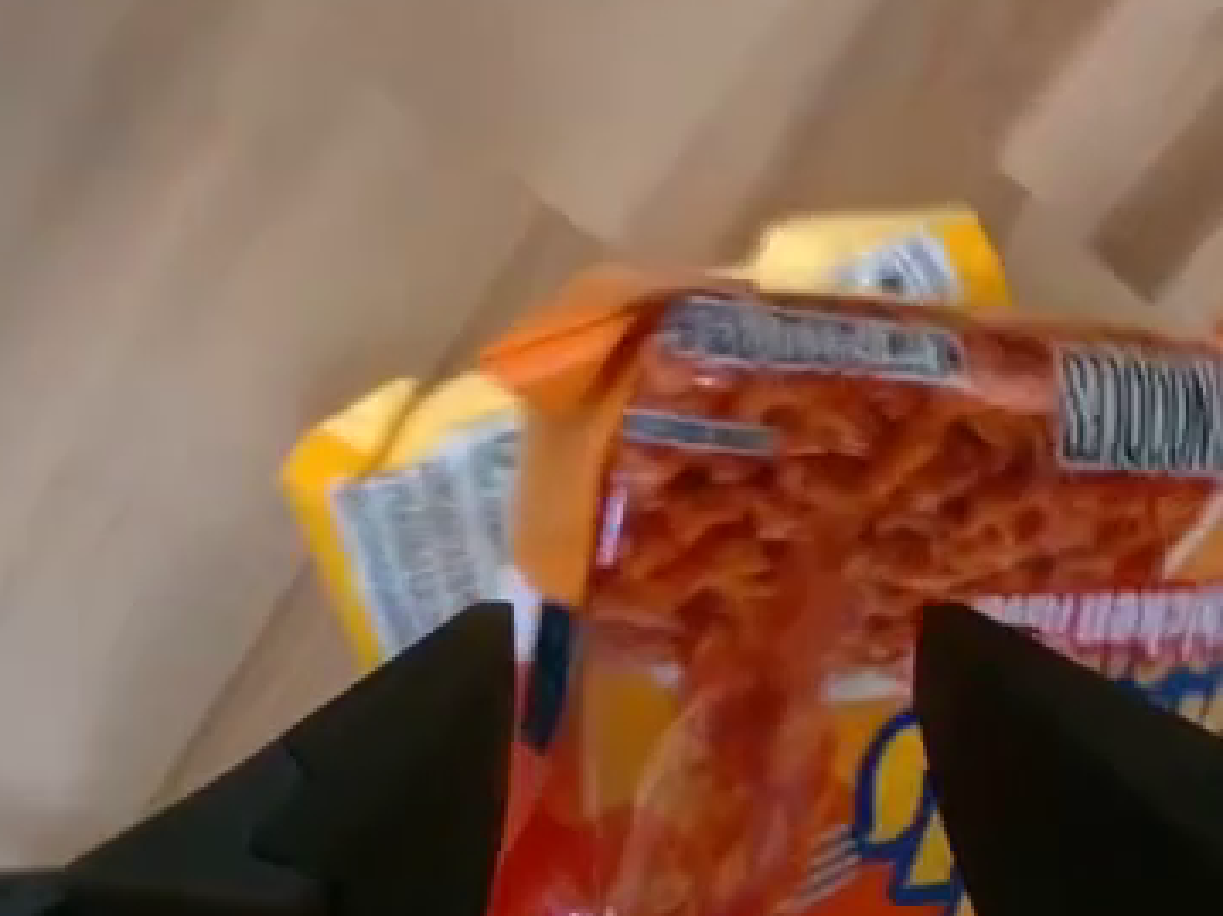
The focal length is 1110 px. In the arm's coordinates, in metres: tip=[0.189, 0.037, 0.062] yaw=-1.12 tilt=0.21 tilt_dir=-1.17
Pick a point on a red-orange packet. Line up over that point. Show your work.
Red-orange packet: at (829, 556)
Spot straight below the gripper: (721, 637)
Gap right in the image ≈ 0.011 m
Gap up in the image ≈ 0.007 m
Image right, in the arm's axes = (cos(yaw), sin(yaw)) = (cos(-1.12), sin(-1.12)) = (0.436, -0.900)
Image up, in the arm's axes = (-sin(yaw), cos(yaw)) = (0.900, 0.436)
Move = gap right × image right + gap up × image up = 0.011 × (0.436, -0.900) + 0.007 × (0.900, 0.436) = (0.011, -0.007) m
Goal = tip + move = (0.189, 0.037) + (0.011, -0.007) = (0.200, 0.030) m
Length of the move = √(0.011² + (-0.007)²) = 0.013 m
Lined up to begin with (within 0.02 m)? 0.013 < 0.02, so yes
